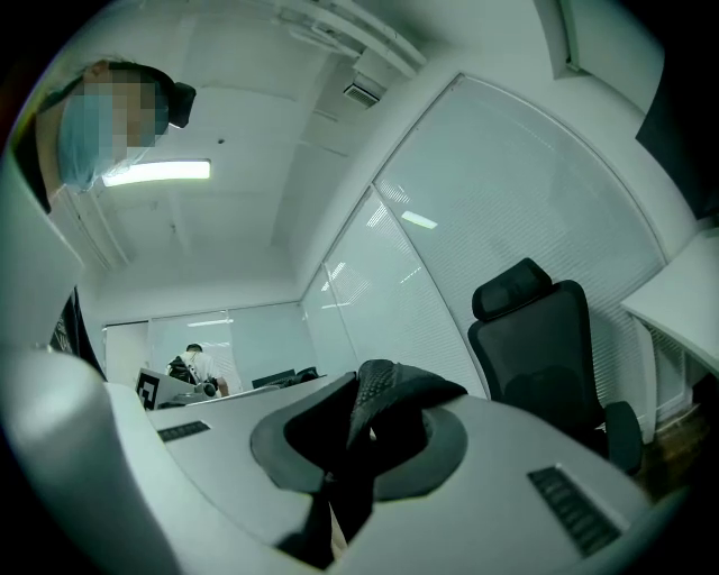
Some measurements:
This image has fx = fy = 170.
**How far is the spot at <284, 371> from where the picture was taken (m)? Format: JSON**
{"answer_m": 2.26}

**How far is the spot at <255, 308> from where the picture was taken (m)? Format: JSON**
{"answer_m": 2.48}

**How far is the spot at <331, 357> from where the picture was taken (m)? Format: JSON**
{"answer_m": 2.13}

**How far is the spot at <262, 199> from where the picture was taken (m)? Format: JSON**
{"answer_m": 2.26}

